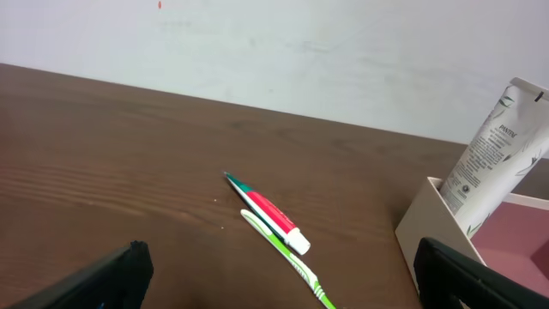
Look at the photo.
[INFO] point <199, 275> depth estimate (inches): 10.3
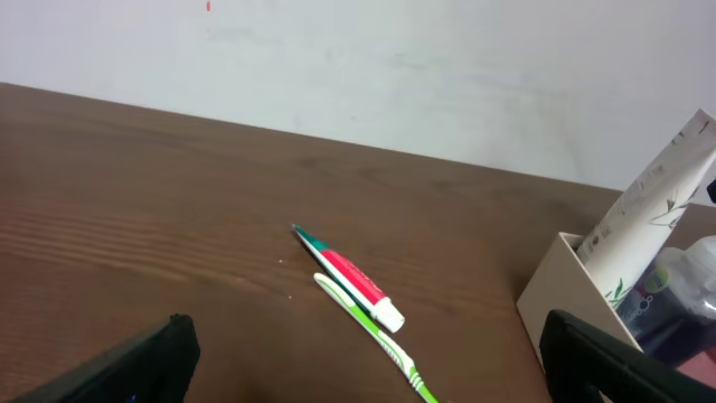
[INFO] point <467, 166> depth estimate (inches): 25.0
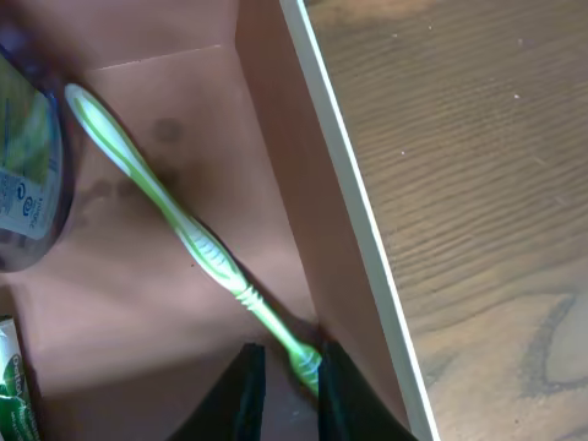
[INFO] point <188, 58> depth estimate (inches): 7.6
